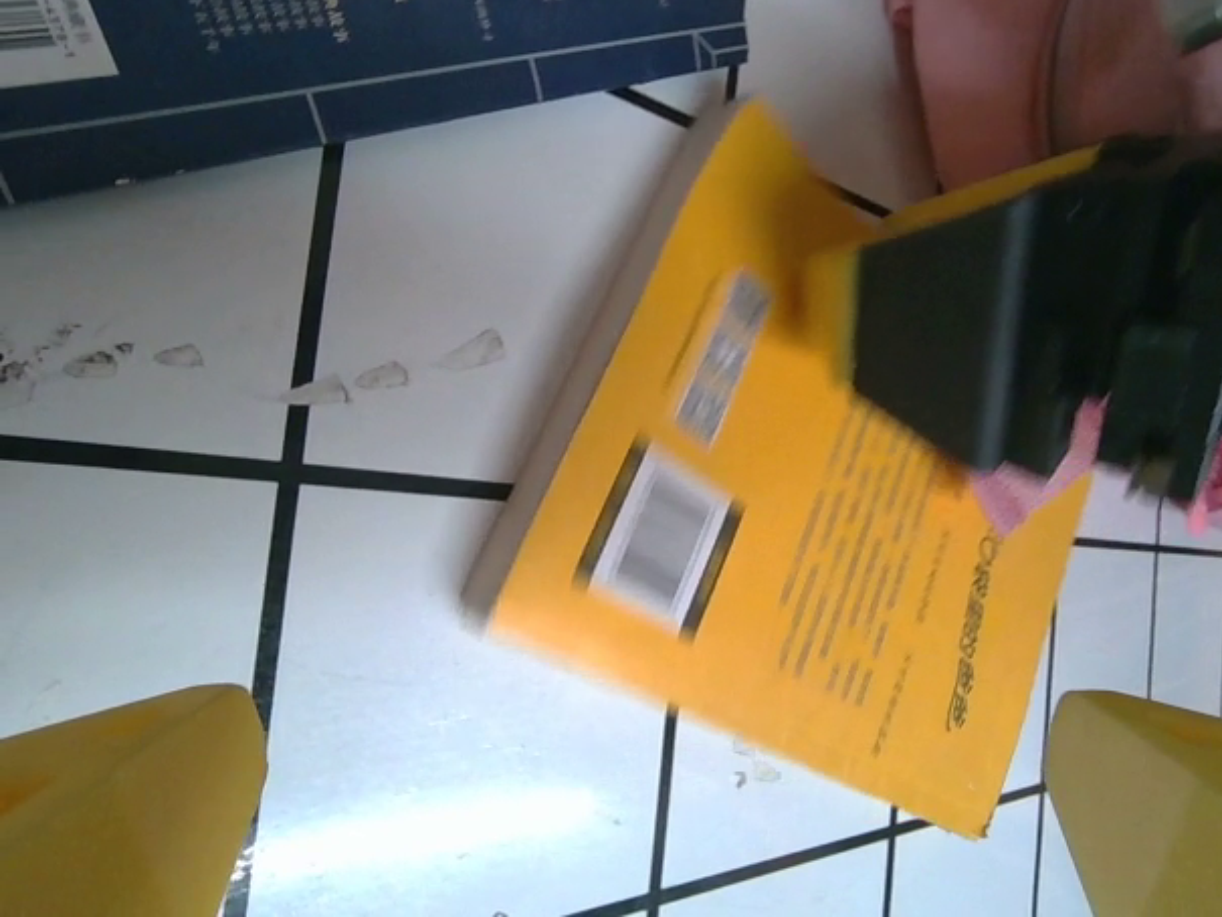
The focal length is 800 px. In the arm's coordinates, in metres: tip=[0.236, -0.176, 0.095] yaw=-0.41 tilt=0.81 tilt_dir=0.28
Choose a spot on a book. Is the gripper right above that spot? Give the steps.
Book: pixel (724, 538)
Spot straight below the gripper: (386, 613)
Gap right in the picture: about 0.079 m
Gap up in the picture: about 0.011 m
Picture right, in the arm's axes = (cos(yaw), sin(yaw)) = (cos(-0.41), sin(-0.41)) = (0.917, -0.399)
Picture up, in the arm's axes = (-sin(yaw), cos(yaw)) = (0.399, 0.917)
Move = gap right * picture right + gap up * picture up = 0.079 * (0.917, -0.399) + 0.011 * (0.399, 0.917) = (0.077, -0.021) m
Goal = tip + move = (0.236, -0.176) + (0.077, -0.021) = (0.313, -0.197) m
Length of the move = sqrt(0.077^2 + (-0.021)^2) = 0.080 m
Lined up (within 0.02 m)? 0.080 >= 0.02, so no
